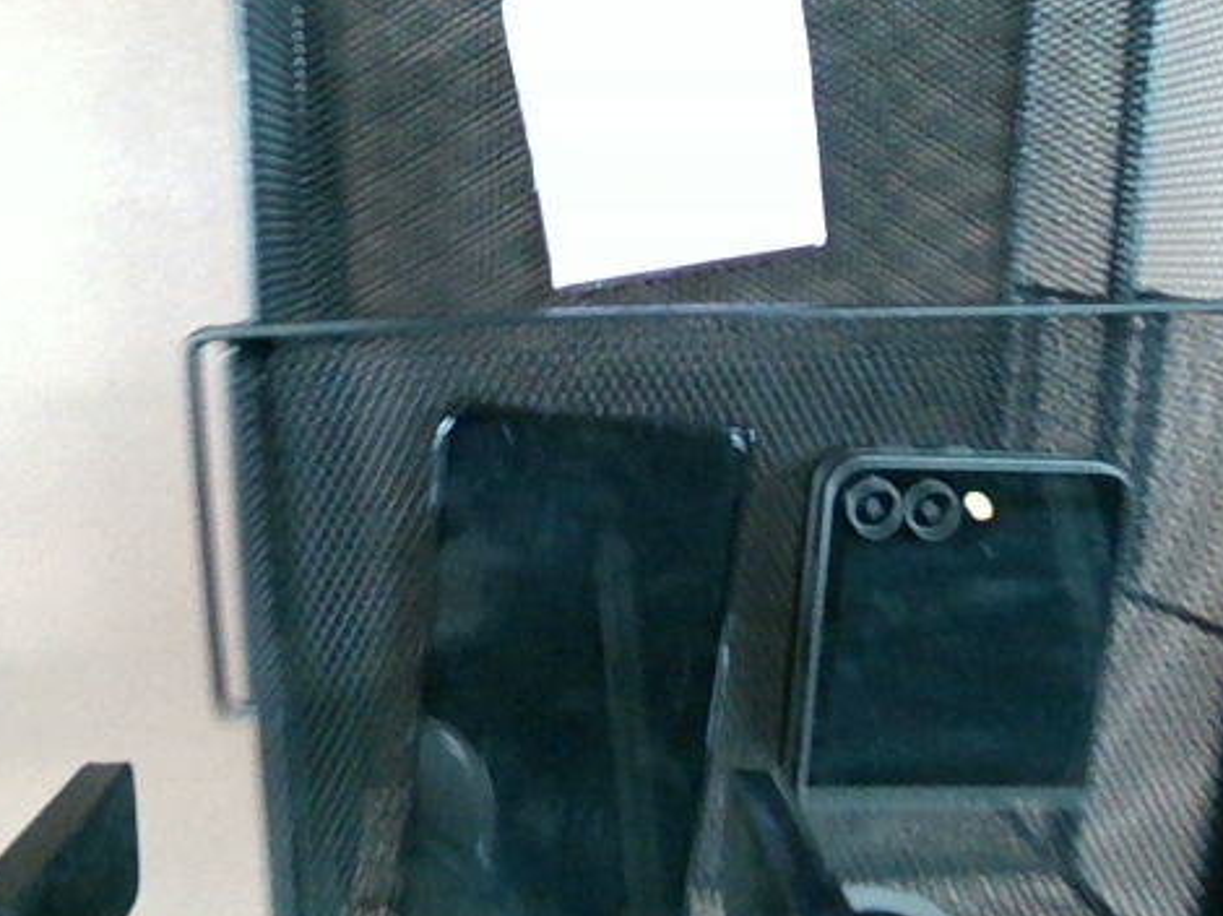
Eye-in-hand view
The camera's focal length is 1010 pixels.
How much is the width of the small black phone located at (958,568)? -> 7.2 cm
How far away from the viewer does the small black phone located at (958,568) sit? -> 22.8 cm
